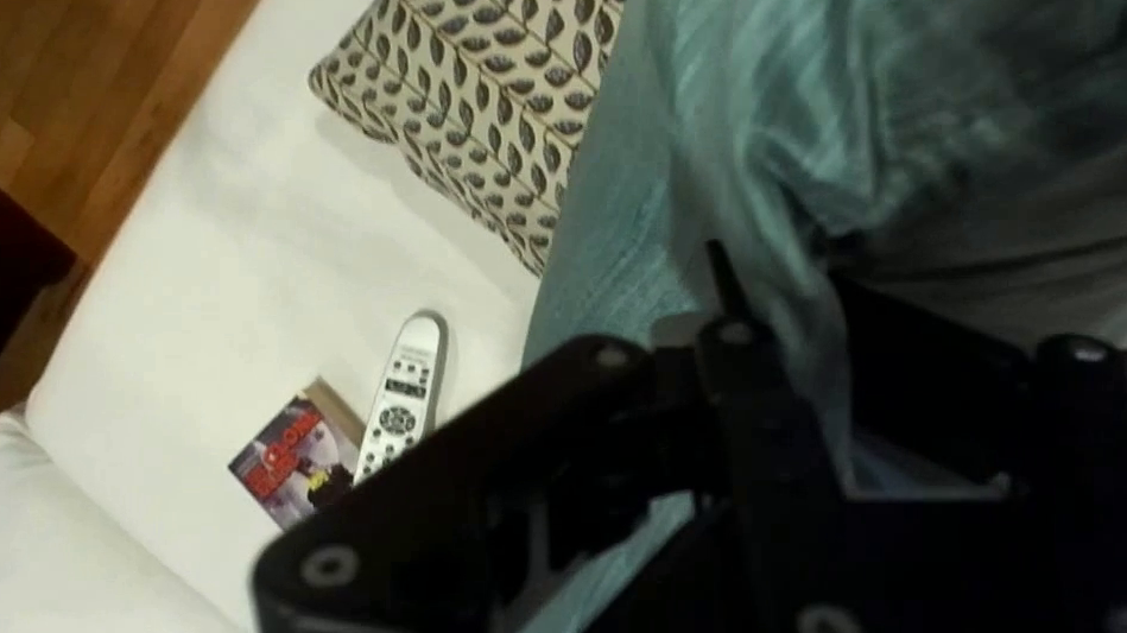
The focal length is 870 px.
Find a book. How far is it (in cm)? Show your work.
Position in the image: (296, 463)
Opposite edges: (260, 503), (352, 411)
Size in pixels = √((352 - 260)² + (503 - 411)²) = 130 px
Physical size ≈ 11.3 cm
Distance = focal length · physical size / size in pixels = 870 · 11.3 / 130 = 75.6 cm
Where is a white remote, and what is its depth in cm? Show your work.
Position in the image: (401, 416)
Opposite edges: (377, 390), (433, 410)
Size in pixels = √((433 - 377)² + (410 - 390)²) = 59 px
Physical size ≈ 5.0 cm
Distance = focal length · physical size / size in pixels = 870 · 5.0 / 59 = 73.7 cm
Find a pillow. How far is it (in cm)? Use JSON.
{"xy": [460, 75], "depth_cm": 57.0}
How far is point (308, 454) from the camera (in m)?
0.75
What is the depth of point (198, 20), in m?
1.28
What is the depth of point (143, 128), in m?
1.32
